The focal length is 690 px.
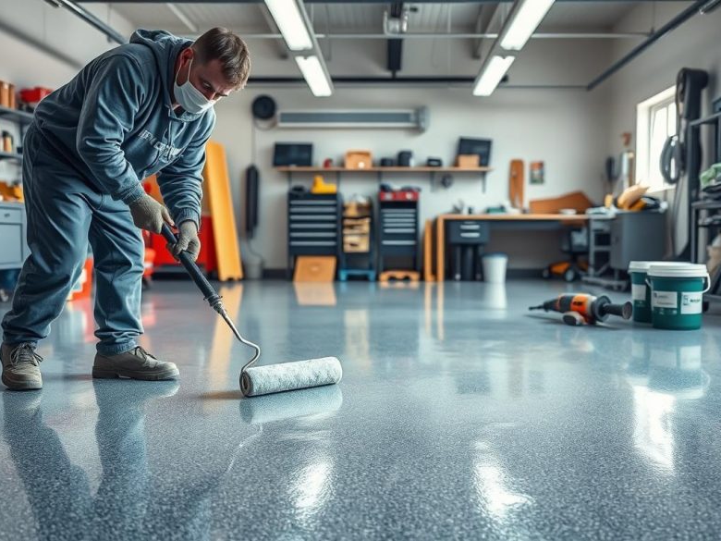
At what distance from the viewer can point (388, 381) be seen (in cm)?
228

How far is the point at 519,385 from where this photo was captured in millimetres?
2199

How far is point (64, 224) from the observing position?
2.13 m

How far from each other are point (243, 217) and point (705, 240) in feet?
18.9

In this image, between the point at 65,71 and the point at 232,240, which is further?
the point at 232,240

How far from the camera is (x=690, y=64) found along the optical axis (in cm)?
647

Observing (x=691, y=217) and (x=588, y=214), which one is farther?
(x=588, y=214)

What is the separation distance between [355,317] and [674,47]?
4.84 metres

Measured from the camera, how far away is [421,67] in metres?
9.20

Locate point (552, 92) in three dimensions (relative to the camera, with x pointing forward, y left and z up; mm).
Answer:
(9028, -2562, 2382)

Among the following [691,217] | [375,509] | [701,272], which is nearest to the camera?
[375,509]

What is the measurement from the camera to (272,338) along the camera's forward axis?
3.40 m

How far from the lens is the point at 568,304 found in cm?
397

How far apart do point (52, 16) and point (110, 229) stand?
223 inches

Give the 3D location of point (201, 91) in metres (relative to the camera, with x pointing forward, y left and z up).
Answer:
(2.05, 0.47, 0.53)

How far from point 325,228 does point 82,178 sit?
660 centimetres

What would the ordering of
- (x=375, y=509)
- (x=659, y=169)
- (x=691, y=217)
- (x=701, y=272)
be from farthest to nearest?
(x=659, y=169), (x=691, y=217), (x=701, y=272), (x=375, y=509)

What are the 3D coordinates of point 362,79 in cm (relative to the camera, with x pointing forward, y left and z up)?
(891, -3, 249)

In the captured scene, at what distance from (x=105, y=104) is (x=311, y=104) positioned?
24.6 ft

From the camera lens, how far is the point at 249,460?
1456 millimetres

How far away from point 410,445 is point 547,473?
1.09 feet

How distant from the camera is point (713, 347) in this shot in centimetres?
296

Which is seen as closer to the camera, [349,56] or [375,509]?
[375,509]
